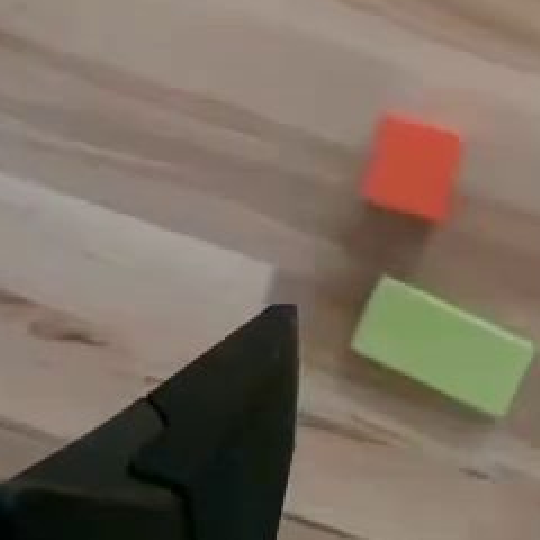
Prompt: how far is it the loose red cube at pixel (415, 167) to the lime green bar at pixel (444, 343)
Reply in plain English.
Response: The distance separating the loose red cube at pixel (415, 167) and the lime green bar at pixel (444, 343) is roughly 2.5 in.

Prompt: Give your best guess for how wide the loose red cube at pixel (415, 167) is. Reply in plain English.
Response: To fit around the loose red cube at pixel (415, 167), the fingers should spread 1.2 in.

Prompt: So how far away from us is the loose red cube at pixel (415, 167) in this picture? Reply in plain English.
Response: The range from the camera to the loose red cube at pixel (415, 167) is 9.7 in.

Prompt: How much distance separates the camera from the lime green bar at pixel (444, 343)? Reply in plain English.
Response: The distance between the lens and the lime green bar at pixel (444, 343) is 10.3 in.

